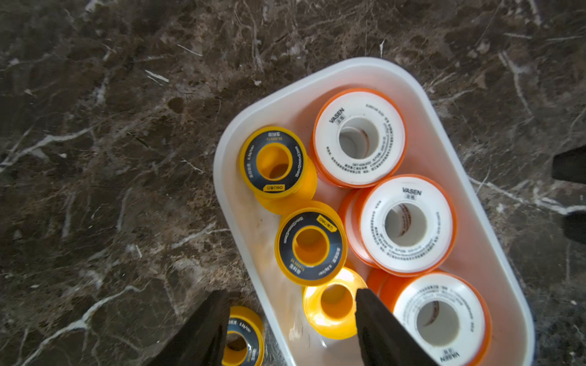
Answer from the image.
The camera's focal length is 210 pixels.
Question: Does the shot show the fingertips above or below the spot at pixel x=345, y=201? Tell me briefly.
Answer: The fingertips appear below the spot at pixel x=345, y=201 in the shot.

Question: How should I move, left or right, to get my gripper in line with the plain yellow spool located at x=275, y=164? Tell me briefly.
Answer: Hmm, left.

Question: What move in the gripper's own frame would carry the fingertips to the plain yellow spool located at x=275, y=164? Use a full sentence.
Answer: The gripper should go 1.2 cm left, 2.4 cm up and 9.6 cm forward.

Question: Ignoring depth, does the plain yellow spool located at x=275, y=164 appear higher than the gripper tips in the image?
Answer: Yes.

